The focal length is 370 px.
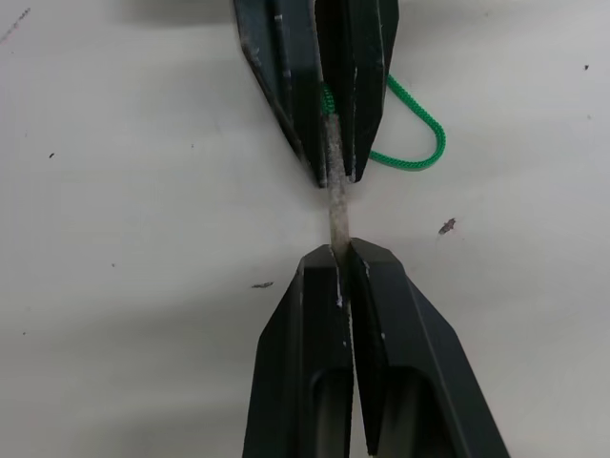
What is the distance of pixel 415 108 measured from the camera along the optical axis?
123 millimetres

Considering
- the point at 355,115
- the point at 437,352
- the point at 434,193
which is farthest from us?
the point at 434,193

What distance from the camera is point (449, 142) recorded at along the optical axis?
0.403 ft

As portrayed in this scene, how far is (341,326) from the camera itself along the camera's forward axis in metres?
0.063

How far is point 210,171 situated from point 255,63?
4.2 cm

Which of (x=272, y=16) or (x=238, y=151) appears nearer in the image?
(x=272, y=16)

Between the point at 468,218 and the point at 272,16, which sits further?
the point at 468,218

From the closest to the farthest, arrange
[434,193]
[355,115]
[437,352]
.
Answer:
[437,352]
[355,115]
[434,193]

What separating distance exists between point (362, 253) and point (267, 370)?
32 millimetres

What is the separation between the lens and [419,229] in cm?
11.4

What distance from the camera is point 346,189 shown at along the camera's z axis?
10.2cm

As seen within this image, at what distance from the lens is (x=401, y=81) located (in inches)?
4.90

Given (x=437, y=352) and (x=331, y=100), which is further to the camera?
(x=331, y=100)

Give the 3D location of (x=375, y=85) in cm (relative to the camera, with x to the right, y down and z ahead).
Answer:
(1.7, -3.3, 8.8)

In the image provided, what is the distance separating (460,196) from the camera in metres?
0.119

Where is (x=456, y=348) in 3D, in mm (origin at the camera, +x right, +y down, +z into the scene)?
(26, 21, 64)

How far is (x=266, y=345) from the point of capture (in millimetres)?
67

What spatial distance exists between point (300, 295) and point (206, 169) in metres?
0.062

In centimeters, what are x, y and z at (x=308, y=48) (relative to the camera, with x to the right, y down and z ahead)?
(0.1, -3.9, 8.1)

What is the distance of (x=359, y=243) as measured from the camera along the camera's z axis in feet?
0.288

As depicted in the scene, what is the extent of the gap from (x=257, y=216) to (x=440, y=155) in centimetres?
6.2

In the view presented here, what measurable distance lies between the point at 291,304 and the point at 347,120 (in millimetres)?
48
